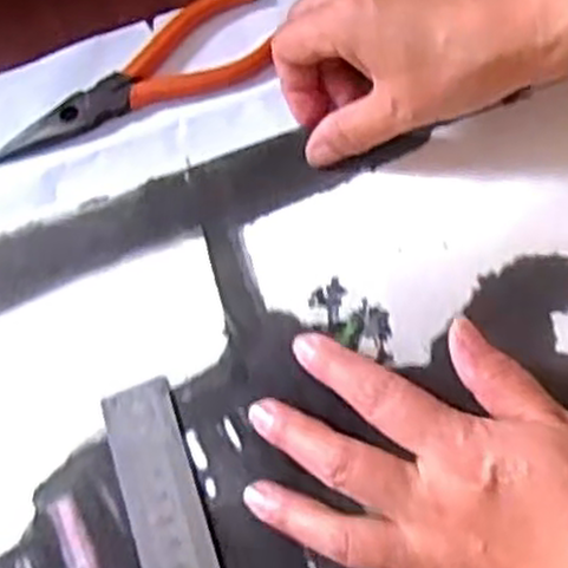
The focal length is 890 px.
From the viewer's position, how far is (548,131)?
0.408 meters

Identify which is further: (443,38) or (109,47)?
(109,47)

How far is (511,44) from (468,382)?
0.138m

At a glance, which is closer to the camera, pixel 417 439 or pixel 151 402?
pixel 417 439

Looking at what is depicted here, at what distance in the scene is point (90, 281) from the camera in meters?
0.420

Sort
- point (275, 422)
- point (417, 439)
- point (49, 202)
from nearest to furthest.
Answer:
point (417, 439)
point (275, 422)
point (49, 202)

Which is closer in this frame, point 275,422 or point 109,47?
point 275,422

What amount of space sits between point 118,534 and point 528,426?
17.9 cm

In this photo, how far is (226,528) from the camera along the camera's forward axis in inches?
15.34

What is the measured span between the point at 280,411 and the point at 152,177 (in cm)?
13.3

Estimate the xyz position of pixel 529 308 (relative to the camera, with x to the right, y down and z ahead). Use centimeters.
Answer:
(10.9, 1.1, 38.7)

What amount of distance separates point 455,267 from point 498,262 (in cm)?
2.0

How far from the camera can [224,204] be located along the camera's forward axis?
1.395 ft

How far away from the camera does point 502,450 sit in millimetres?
329

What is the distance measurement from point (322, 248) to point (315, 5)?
11.1 cm

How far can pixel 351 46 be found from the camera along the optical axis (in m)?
0.376

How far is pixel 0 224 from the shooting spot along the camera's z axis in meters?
0.436

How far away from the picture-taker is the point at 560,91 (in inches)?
16.01

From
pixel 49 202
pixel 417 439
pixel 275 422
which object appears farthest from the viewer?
pixel 49 202

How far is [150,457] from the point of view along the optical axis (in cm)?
40.1

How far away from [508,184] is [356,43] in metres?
0.095

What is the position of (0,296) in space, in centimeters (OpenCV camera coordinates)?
(-13.0, 0.5, 42.5)

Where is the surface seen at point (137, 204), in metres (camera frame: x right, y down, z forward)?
(-0.069, -0.038, 0.427)
